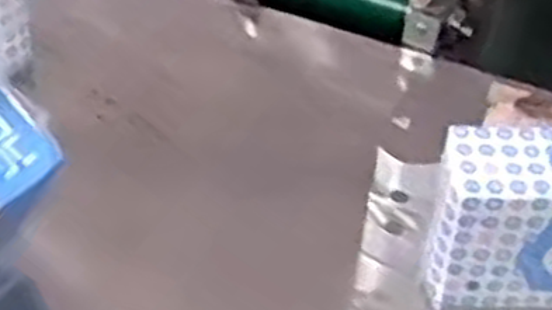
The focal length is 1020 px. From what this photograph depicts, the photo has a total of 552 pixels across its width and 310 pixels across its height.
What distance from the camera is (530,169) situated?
36.79 inches

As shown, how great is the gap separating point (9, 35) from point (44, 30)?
0.130ft

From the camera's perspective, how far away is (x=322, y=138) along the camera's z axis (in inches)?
45.86

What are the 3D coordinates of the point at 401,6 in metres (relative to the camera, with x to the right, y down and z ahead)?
(0.170, -0.202, 1.384)

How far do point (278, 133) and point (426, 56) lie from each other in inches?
11.27

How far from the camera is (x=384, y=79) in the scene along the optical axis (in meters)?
1.435

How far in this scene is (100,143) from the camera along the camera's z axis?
1218mm

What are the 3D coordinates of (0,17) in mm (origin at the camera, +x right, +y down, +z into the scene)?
(-310, -156, 1169)

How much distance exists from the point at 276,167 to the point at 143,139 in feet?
0.520

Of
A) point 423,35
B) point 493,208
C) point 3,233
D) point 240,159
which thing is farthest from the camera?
point 423,35

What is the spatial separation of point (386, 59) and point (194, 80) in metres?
0.329

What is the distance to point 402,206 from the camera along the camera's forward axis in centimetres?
100.2

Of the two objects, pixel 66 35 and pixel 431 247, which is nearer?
pixel 431 247

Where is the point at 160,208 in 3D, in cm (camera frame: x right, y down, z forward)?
(-14.0, 6.5, 125.4)

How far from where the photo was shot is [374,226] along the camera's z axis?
104.9 centimetres

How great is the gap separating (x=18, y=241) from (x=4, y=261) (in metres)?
0.033

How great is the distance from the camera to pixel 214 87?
3.933 ft

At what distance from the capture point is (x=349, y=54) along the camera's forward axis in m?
1.414

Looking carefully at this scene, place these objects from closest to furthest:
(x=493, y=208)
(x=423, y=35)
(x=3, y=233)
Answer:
(x=493, y=208), (x=3, y=233), (x=423, y=35)

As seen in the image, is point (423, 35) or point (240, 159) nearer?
point (240, 159)

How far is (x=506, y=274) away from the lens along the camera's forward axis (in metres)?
0.994

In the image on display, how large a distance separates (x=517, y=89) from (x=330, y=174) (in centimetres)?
27.7
